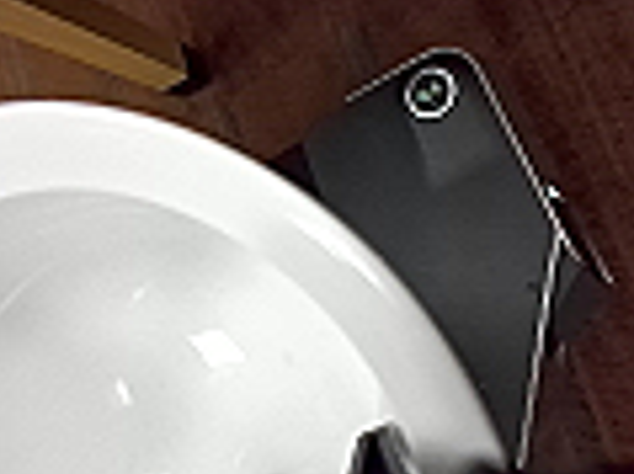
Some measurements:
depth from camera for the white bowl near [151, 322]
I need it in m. approximately 0.195 m
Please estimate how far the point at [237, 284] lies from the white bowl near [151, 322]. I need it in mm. approximately 39 mm
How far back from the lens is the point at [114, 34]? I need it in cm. approximately 85.7 cm
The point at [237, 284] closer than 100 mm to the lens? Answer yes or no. no
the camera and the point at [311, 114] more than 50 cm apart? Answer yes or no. yes
